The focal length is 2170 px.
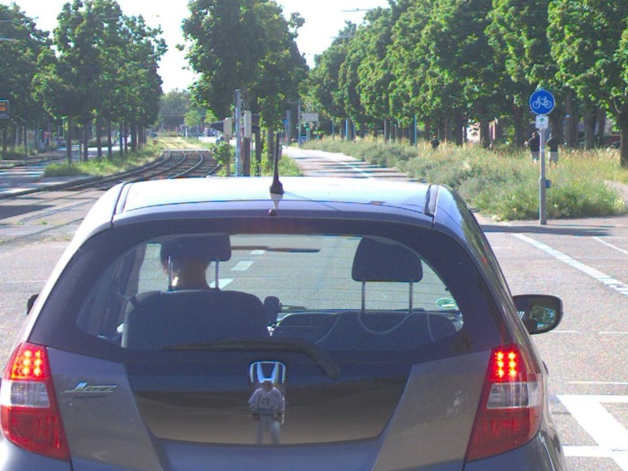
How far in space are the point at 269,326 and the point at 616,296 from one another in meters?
20.5

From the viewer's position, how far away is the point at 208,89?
57.6 m

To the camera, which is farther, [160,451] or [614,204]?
[614,204]

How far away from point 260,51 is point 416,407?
2017 inches

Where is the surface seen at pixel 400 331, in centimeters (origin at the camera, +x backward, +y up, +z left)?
(-721, -32, -29)

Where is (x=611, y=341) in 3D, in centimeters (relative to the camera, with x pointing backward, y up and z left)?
(-2043, -100, -281)

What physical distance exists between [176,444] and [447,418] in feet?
2.37

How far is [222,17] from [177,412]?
169 feet

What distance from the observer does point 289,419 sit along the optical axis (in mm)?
5770

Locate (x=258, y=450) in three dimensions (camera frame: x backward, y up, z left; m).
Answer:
(-5.76, -0.56, 0.15)

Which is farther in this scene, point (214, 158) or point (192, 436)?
point (214, 158)

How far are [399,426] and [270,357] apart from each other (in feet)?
5.44

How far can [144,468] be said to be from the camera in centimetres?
576

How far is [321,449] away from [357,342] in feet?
4.72

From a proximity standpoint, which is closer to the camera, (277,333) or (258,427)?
(258,427)

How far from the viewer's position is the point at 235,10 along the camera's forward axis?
56.6 m

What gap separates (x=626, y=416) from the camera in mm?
14195

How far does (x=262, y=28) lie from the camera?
56351 mm

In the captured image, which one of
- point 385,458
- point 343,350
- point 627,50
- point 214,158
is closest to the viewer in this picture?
point 385,458

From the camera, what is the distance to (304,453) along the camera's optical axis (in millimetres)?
5793

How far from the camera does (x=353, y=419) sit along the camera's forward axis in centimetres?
574

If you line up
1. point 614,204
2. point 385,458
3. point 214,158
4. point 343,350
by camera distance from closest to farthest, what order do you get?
1. point 385,458
2. point 343,350
3. point 214,158
4. point 614,204

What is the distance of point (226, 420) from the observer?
577 centimetres
